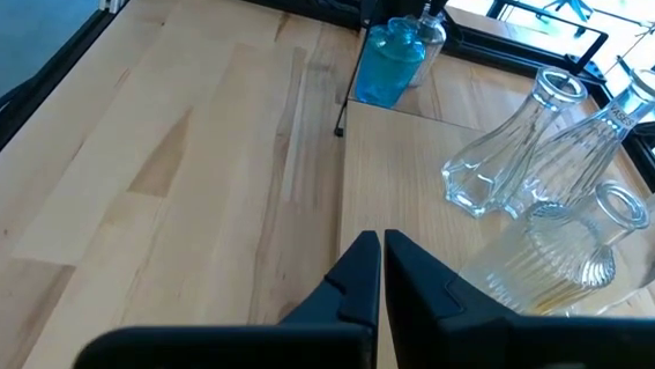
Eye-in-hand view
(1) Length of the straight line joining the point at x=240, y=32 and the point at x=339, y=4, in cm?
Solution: Approximately 16.3 cm.
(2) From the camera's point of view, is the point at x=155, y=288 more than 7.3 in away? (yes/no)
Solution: yes
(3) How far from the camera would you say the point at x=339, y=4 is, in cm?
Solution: That's 56.1 cm.
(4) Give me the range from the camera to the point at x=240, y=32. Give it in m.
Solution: The camera is 0.495 m from the point at x=240, y=32.
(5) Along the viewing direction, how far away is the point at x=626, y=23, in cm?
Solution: The point at x=626, y=23 sits about 313.6 cm away.
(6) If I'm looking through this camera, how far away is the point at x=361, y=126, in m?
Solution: 0.368 m.
